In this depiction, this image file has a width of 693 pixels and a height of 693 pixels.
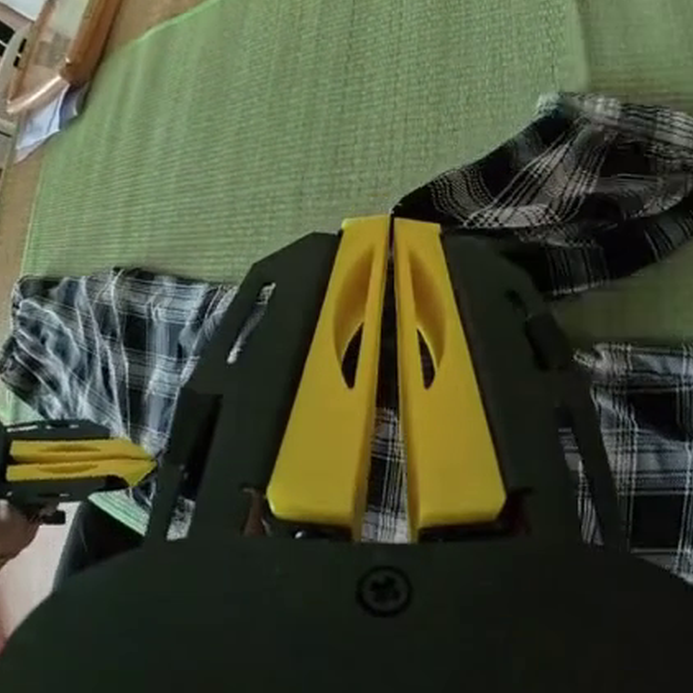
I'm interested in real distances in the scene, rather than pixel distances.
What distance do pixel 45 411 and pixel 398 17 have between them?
0.753 m

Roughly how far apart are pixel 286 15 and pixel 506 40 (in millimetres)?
279

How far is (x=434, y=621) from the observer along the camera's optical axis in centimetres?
5.0

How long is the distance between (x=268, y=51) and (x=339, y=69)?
118 millimetres

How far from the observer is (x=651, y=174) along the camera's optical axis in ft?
0.828

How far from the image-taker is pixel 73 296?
2.100 feet

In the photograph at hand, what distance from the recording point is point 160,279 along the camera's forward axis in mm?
529

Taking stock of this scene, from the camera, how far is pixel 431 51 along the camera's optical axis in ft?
1.138

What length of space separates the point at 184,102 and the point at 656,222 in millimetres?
563

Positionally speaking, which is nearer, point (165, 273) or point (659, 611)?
point (659, 611)

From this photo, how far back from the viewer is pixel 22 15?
91.8 cm

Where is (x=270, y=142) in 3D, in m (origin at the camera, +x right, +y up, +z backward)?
(-0.084, 0.210, -0.447)

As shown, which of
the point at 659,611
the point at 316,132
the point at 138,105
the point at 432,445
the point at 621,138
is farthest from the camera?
the point at 138,105

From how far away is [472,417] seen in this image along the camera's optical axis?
7.4 cm

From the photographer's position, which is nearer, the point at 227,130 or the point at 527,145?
the point at 527,145

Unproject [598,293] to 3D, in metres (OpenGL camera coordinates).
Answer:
(0.170, 0.030, -0.283)

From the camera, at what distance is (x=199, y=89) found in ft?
1.697

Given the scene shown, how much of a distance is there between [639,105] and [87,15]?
3.023 feet

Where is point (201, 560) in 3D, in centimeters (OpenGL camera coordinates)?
(-1.8, -2.8, -5.5)

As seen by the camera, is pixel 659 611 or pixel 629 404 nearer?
pixel 659 611

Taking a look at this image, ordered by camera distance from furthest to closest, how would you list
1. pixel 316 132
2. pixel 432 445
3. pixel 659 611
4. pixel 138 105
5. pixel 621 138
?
pixel 138 105, pixel 316 132, pixel 621 138, pixel 432 445, pixel 659 611

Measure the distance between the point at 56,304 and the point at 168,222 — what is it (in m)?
0.281

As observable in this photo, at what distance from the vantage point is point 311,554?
5.6cm
